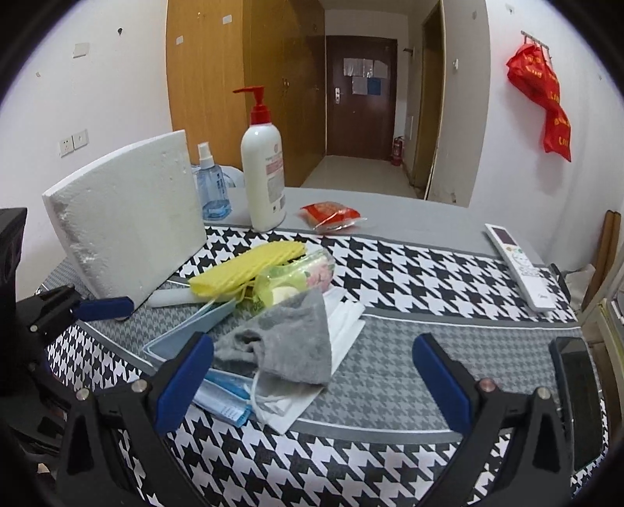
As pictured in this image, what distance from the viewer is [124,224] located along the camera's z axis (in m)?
0.18

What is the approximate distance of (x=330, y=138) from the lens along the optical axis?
336.9 cm

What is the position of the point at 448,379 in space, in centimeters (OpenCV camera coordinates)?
(5.0, 4.2, 7.0)

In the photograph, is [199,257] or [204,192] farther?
[204,192]

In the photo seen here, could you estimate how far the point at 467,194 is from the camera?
1066 mm

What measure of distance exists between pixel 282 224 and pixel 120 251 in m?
0.23

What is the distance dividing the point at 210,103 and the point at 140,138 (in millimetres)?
474

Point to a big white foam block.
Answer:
(124,218)

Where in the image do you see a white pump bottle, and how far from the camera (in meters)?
(263,172), 0.275 meters

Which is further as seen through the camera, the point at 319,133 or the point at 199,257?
the point at 319,133

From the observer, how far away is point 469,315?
20.4 cm

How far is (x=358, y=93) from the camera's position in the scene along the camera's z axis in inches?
110.82

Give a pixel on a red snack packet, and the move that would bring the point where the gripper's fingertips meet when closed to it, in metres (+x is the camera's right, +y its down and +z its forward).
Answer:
(330, 215), offset (0.023, -0.104, 0.186)

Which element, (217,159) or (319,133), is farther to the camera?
(319,133)

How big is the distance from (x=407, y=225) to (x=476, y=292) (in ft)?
0.49

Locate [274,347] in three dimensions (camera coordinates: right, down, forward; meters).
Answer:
(-0.022, 0.048, 0.133)

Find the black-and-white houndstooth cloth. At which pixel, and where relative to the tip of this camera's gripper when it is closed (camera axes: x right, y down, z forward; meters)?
[410, 269], offset (0.112, -0.031, 0.133)

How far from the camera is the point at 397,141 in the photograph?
9.931 feet

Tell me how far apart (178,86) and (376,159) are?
3.06 m

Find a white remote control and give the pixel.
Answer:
(521, 265)

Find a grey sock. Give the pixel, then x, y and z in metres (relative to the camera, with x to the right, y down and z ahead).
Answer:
[288, 343], at (-0.015, 0.048, 0.141)

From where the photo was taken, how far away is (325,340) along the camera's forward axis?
0.526 feet

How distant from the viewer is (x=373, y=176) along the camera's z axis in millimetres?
2752
